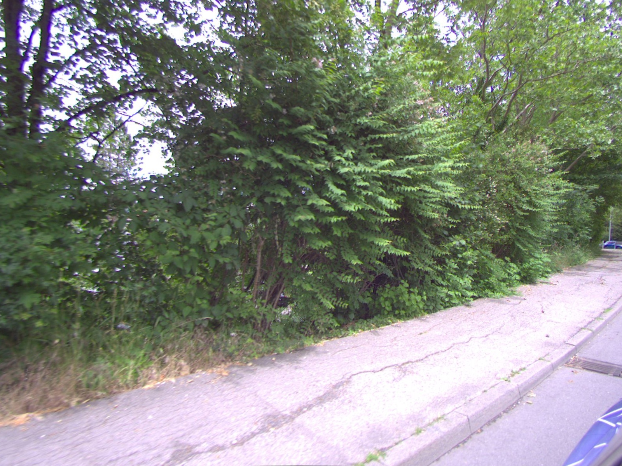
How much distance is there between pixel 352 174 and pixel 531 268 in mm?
7088

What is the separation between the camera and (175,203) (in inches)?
155

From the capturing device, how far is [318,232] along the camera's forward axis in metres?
4.74

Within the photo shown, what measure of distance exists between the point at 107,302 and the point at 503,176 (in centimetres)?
2868

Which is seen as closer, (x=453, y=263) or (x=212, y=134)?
(x=212, y=134)

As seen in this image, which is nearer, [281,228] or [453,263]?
[281,228]

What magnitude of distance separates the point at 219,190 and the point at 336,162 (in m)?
1.34

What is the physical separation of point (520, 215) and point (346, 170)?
6694 mm

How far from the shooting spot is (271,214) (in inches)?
178

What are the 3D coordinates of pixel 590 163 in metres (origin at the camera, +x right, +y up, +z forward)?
(16.43, 3.95, 23.11)

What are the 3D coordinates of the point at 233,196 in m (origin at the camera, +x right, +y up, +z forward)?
(-0.86, 0.39, 4.26)

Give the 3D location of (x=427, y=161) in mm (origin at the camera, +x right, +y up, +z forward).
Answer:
(1795, 1065, 5999)

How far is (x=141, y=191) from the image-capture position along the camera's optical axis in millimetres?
3310

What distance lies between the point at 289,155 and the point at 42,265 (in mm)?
2348

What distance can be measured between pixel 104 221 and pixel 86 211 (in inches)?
11.7

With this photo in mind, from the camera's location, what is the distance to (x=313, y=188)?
14.4ft

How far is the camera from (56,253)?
10.8ft

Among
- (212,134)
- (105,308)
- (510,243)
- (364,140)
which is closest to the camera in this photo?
(212,134)

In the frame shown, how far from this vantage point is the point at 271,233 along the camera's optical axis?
4.52 m

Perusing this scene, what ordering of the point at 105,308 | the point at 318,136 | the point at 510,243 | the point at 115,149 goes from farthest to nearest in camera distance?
the point at 105,308 → the point at 510,243 → the point at 115,149 → the point at 318,136

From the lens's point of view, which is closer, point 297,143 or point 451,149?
point 297,143

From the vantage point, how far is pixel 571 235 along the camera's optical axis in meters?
17.7

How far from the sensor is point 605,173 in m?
19.8
